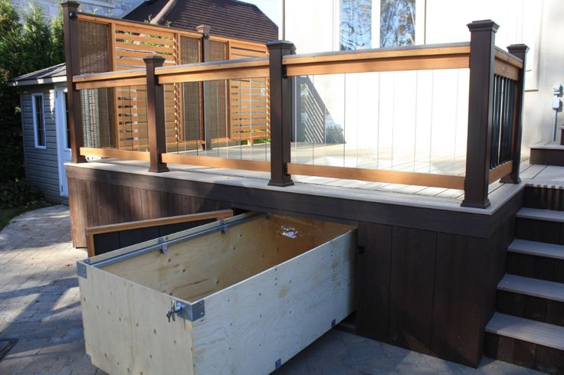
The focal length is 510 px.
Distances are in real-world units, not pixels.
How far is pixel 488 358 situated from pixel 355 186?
142 cm

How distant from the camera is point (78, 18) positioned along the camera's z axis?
5652mm

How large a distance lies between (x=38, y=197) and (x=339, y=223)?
7.85 metres

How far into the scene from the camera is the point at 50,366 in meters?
3.07

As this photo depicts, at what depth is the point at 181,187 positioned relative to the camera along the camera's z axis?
14.3 feet

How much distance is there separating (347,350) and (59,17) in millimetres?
10999

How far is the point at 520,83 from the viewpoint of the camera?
3.64 metres

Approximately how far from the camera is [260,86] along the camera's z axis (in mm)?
6883

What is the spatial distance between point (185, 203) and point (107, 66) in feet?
8.97

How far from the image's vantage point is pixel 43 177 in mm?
9586

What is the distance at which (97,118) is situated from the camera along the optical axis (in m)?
5.95

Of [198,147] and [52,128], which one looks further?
[52,128]

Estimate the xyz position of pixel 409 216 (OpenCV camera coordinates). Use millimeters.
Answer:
(775, 179, 3090)

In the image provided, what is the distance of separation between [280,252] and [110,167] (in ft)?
7.13

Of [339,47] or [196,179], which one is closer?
[196,179]

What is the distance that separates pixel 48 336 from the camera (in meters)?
3.47

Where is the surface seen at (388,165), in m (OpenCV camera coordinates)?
(1.00, -0.20, 4.77)

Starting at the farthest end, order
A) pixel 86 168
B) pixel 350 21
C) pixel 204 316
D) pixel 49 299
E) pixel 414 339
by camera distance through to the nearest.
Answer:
pixel 350 21 > pixel 86 168 > pixel 49 299 > pixel 414 339 > pixel 204 316

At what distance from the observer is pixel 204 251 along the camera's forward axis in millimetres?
3363

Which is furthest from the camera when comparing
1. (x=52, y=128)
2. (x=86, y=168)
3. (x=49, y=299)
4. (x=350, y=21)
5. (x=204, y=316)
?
(x=52, y=128)

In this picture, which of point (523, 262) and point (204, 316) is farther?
point (523, 262)

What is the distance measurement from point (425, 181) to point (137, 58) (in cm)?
462

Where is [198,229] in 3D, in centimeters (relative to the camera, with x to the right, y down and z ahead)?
(-55, 28, 331)
